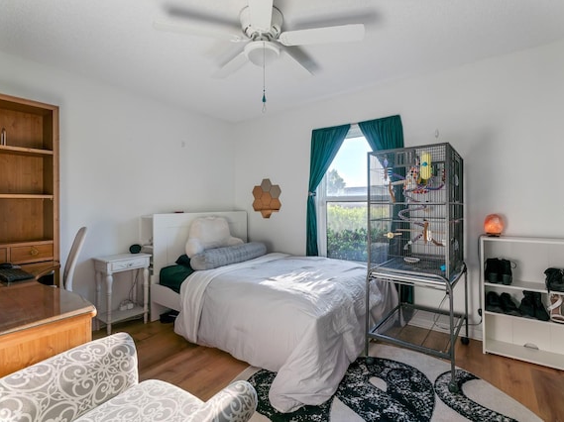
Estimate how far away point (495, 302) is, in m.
2.342
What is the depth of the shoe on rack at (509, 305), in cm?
229.7
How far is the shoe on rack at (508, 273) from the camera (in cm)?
228.1
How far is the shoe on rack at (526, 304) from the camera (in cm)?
222.7
